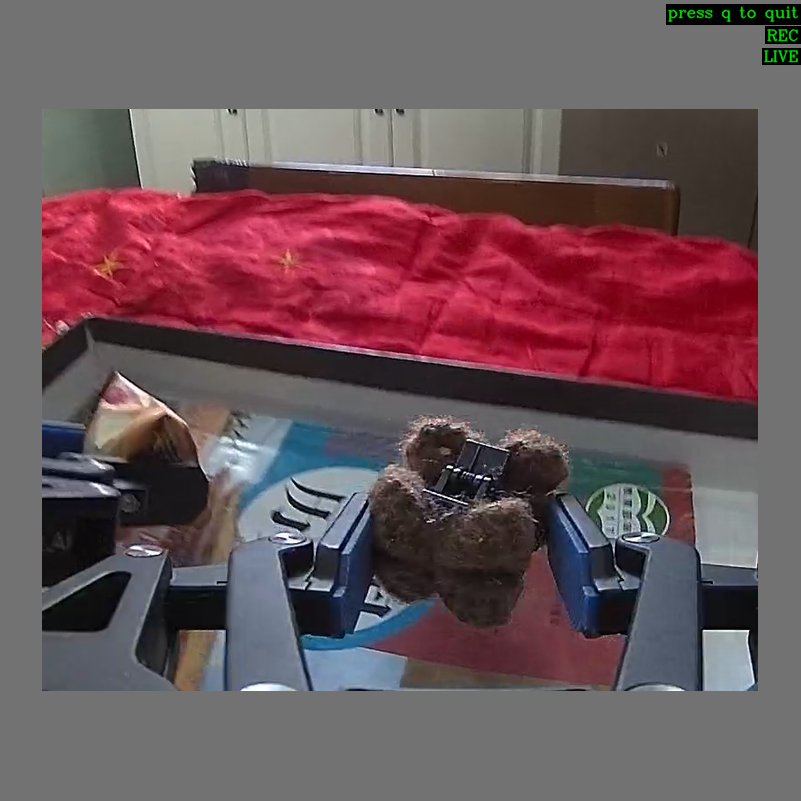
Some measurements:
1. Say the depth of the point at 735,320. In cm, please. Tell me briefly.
The camera depth at the point at 735,320 is 32.7cm.
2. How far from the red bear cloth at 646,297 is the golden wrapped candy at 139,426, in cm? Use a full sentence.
A straight line from the golden wrapped candy at 139,426 to the red bear cloth at 646,297 would be 27.6cm long.
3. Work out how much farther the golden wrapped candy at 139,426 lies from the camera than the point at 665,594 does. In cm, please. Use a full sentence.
The extra depth of the golden wrapped candy at 139,426 over the point at 665,594 is 10.5cm.
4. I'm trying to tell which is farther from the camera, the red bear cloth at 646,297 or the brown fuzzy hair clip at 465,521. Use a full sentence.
Of the two, the red bear cloth at 646,297 and the brown fuzzy hair clip at 465,521, the farther is the red bear cloth.
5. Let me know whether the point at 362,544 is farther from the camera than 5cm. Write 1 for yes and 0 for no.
1
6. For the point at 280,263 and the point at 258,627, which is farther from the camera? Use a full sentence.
Comparing how far the point at 280,263 and the point at 258,627 are from the camera, the farther is the point at 280,263.
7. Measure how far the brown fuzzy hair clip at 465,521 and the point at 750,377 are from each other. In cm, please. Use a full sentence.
The vector from the brown fuzzy hair clip at 465,521 to the point at 750,377 has a length of 22.5cm.
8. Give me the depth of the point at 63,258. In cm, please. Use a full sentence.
The distance between the lens and the point at 63,258 is 43.2cm.
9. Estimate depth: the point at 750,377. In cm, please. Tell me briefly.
The point at 750,377 is at a depth of 28.8cm.
